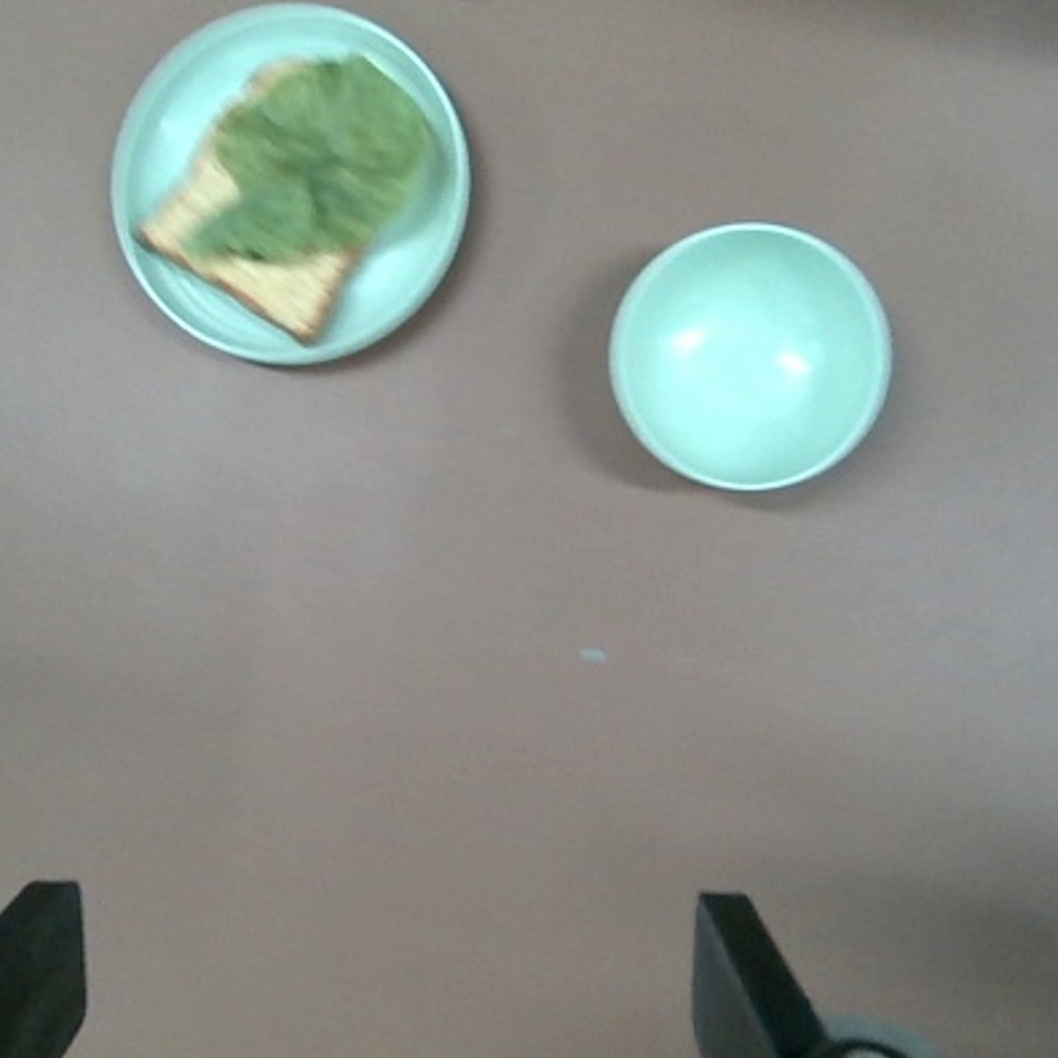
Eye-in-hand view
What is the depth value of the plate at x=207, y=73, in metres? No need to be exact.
~0.59 m.
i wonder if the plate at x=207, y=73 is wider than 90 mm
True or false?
True.
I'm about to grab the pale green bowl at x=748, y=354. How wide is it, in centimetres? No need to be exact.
~14 cm.
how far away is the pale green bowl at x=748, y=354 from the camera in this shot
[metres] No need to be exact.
~0.56 m.
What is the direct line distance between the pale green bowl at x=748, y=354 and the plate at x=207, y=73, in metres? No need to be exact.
~0.35 m.
